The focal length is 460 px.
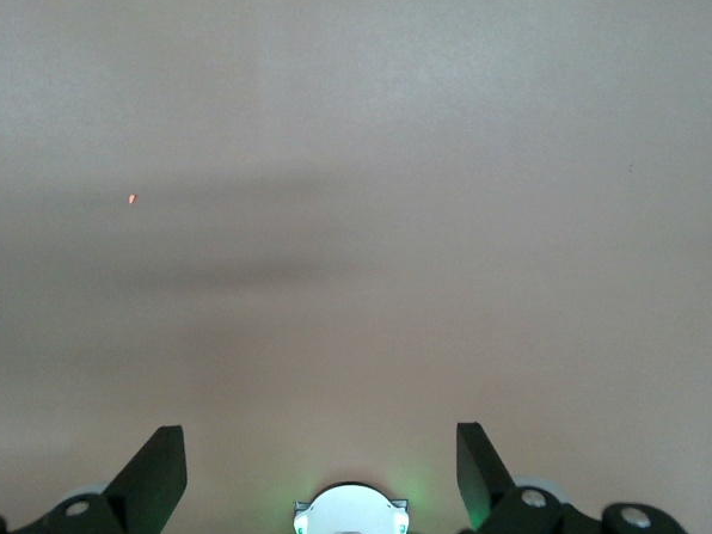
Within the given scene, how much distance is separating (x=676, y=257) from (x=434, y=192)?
34.9 centimetres

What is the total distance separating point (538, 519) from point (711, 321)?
0.735m

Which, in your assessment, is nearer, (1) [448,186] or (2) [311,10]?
(2) [311,10]

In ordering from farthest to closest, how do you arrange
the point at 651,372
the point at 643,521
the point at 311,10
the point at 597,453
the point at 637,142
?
the point at 597,453
the point at 651,372
the point at 637,142
the point at 311,10
the point at 643,521

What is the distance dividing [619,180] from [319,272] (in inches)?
16.24

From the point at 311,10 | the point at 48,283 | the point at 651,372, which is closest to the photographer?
the point at 311,10

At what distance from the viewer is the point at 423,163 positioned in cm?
59.1

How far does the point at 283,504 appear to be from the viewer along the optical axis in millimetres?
765

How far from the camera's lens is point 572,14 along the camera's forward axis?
21.15 inches

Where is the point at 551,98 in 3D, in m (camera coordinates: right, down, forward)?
(0.241, -0.208, 0.567)

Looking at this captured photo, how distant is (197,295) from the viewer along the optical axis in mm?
648

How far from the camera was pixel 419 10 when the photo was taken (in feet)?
1.755

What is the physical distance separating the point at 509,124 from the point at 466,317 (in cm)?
26.5

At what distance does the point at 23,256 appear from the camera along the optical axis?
2.063ft

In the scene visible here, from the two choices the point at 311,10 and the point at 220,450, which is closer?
the point at 311,10

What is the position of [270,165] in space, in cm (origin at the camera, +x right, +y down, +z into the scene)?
(-11.0, -13.1, 59.2)

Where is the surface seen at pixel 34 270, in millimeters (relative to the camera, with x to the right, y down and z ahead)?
(-449, 5, 635)

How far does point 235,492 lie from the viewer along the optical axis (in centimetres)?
75.7

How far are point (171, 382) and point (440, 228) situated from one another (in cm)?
45.6

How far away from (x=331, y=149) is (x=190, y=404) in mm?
438

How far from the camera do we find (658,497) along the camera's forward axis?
76.1 cm

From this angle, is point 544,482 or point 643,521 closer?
point 643,521

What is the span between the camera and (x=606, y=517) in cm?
9.8
